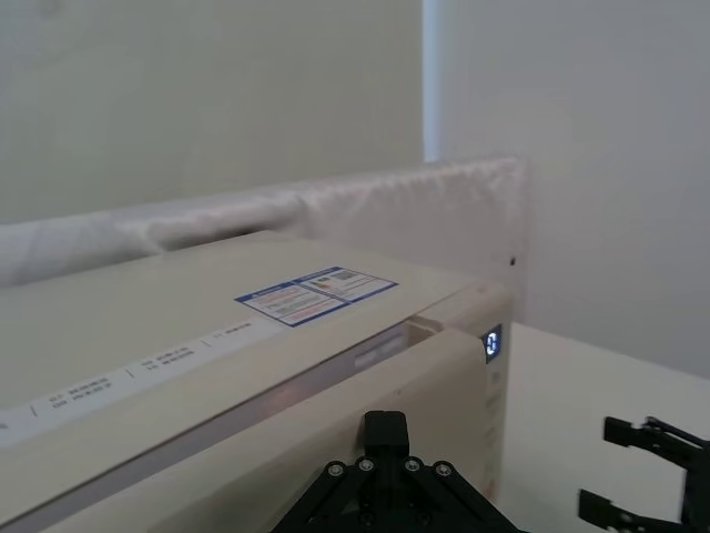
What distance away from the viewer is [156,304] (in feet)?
0.936

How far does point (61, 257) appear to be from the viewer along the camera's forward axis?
0.362 m

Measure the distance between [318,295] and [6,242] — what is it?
0.849ft

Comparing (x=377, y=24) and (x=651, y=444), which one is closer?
(x=651, y=444)

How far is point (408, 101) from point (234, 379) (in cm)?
80.7

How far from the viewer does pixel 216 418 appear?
170mm

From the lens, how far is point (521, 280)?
0.930 m

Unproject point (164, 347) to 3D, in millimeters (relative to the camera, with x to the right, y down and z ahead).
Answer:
(-100, 42, 226)

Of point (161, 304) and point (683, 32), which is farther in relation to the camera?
point (683, 32)

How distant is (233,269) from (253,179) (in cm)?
33.1

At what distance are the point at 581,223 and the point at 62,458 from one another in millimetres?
860

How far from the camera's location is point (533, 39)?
79.6cm

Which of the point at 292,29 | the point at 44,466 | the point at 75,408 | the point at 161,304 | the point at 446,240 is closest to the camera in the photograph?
the point at 44,466

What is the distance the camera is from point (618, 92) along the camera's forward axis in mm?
731

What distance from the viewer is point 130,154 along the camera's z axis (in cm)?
51.7

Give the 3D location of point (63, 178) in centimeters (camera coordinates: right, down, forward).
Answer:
(-32.0, -9.5, 47.2)

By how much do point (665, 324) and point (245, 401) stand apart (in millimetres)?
833

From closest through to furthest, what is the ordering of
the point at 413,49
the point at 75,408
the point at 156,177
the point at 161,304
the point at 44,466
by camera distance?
the point at 44,466 → the point at 75,408 → the point at 161,304 → the point at 156,177 → the point at 413,49

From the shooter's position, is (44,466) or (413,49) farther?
(413,49)

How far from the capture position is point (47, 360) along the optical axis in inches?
8.49

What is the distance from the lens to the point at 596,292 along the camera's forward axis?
2.733 ft

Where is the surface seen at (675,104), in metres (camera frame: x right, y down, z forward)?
(0.497, -0.254, 0.685)

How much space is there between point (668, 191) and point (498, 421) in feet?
2.043
